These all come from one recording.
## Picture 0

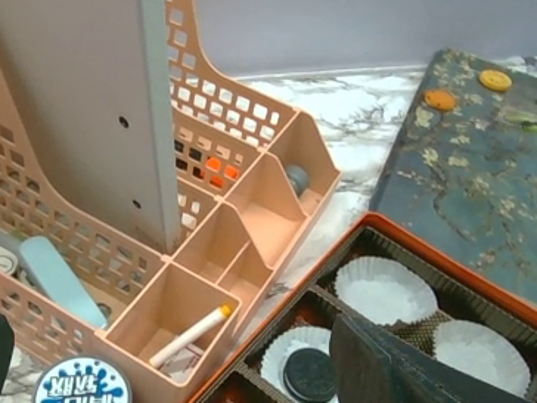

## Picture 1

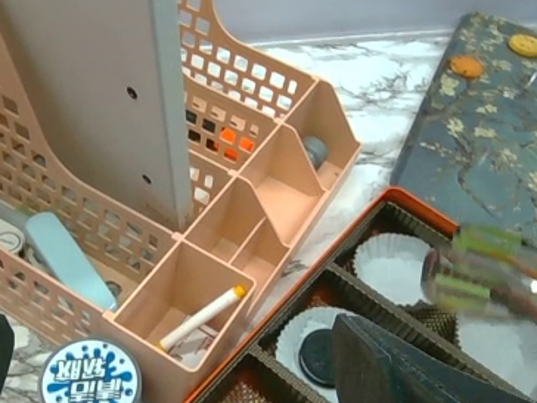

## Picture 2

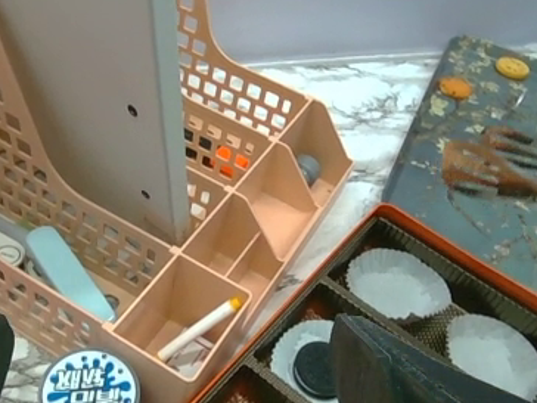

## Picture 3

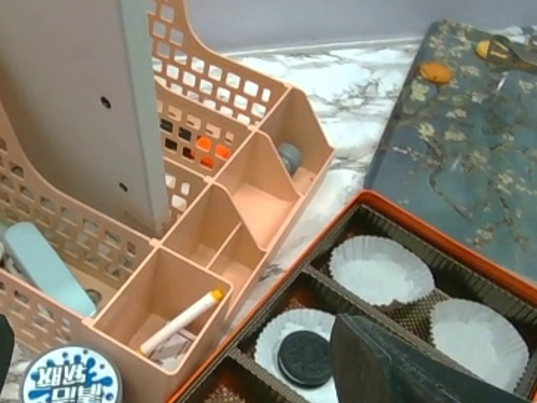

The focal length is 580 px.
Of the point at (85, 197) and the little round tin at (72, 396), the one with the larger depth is the point at (85, 197).
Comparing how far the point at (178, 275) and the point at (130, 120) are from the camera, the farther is the point at (178, 275).
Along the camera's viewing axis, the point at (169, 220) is 0.43 m out.
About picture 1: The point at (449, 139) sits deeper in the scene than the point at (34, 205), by 0.22 m.
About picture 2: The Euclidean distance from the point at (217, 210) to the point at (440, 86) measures 0.47 m.
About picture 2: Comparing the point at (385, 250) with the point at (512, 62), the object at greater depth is the point at (512, 62).
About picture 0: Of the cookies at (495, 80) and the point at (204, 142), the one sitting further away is the cookies at (495, 80).
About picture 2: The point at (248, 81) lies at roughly 0.60 m from the camera.
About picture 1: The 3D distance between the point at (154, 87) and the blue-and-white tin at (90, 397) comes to 0.19 m.
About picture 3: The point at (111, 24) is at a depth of 0.28 m.
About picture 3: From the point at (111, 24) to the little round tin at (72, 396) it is 0.22 m.
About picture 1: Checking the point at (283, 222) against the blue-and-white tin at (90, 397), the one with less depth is the blue-and-white tin at (90, 397).
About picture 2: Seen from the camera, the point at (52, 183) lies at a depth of 0.43 m.
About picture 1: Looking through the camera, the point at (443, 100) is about 0.73 m away.
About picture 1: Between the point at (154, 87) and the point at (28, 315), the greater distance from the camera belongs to the point at (28, 315).
